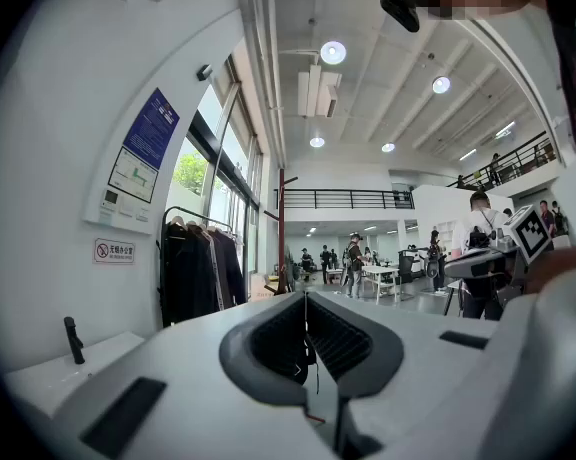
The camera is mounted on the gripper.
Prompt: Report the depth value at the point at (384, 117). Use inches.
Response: 156.4 inches

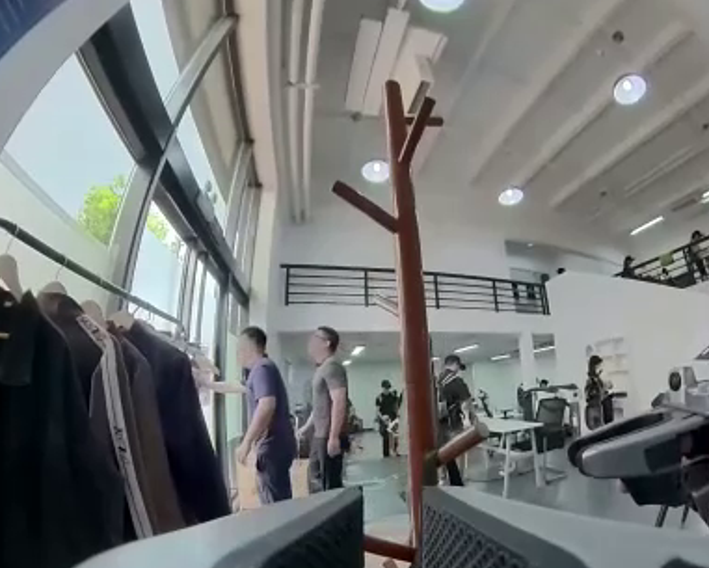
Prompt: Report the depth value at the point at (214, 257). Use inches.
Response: 103.9 inches

